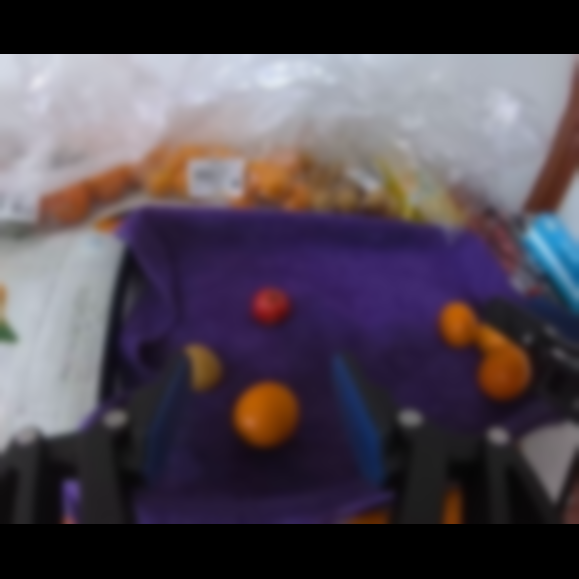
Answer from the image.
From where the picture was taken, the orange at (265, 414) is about 138 millimeters away.
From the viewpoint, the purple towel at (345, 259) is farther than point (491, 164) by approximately 107 millimeters.
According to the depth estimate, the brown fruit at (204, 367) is 155 millimeters from the camera.
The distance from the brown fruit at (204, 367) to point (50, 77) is 212 millimeters.
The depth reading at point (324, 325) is 218 millimeters.
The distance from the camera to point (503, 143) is 149 millimeters.
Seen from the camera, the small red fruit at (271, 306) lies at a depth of 198 millimeters.
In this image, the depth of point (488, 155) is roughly 165 millimeters.
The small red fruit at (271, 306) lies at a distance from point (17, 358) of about 175 millimeters.
